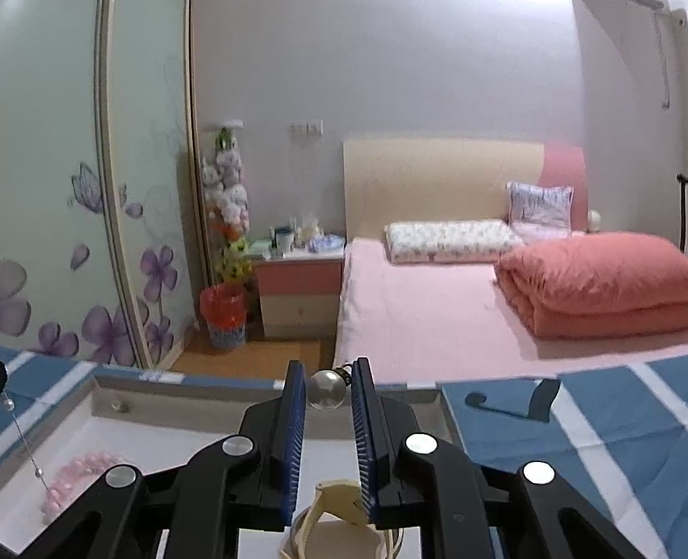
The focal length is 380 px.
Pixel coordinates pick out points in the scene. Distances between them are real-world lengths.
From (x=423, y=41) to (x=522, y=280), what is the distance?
5.018ft

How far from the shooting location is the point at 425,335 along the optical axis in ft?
3.65

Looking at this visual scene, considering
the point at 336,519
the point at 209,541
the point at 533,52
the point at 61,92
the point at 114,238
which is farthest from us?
the point at 533,52

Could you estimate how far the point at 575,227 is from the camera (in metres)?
1.98

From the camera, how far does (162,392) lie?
309 mm

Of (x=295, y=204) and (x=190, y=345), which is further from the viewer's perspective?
(x=295, y=204)

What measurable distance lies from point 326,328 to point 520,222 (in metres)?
1.21

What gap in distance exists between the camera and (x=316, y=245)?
201.2cm

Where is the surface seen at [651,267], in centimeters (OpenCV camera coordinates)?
(96.8, -3.5, 91.9)

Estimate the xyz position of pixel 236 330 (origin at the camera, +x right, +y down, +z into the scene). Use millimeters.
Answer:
(-558, 267, 1943)

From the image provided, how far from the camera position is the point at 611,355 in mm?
898

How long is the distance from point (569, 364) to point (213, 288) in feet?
5.74

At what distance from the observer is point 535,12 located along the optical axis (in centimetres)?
174.7

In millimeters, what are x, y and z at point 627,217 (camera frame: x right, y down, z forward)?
(1935, -408, 2064)

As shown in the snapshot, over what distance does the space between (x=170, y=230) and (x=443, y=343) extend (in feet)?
4.89

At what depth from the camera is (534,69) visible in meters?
1.86

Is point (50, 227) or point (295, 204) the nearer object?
point (50, 227)

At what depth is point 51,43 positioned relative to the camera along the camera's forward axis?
33.52 inches

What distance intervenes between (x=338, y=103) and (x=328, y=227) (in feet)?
2.36

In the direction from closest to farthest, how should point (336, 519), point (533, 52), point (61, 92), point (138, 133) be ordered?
point (336, 519) → point (61, 92) → point (138, 133) → point (533, 52)

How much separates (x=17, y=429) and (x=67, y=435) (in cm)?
8.2

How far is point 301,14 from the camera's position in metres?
1.85

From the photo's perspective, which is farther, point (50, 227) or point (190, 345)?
point (190, 345)
